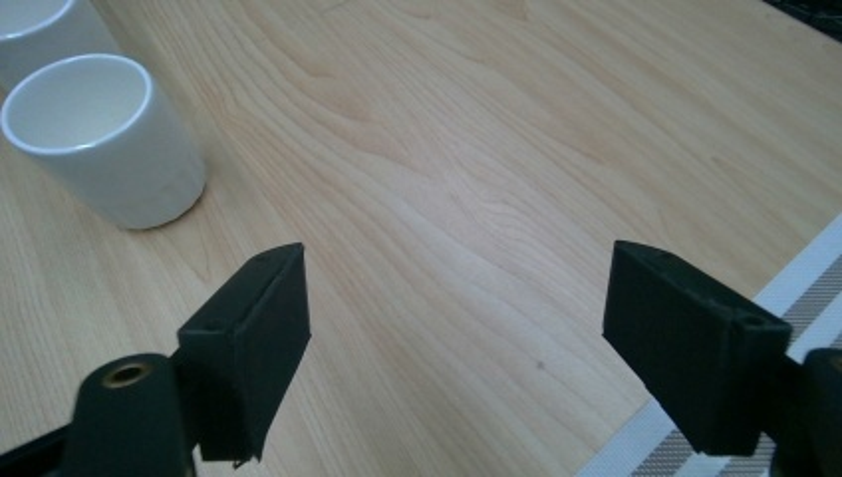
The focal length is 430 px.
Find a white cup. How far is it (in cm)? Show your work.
Pixel: (88, 118)
Endpoints: (69, 188), (154, 83)
Apparent span = sqrt((154 - 69)^2 + (188 - 83)^2) = 135 px
Real span: about 6.1 cm
Distance = focal length * real span / apparent span = 430 * 6.1 / 135 = 19.4 cm
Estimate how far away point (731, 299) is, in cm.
7.0
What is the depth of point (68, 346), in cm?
20.3
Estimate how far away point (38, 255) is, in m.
0.225
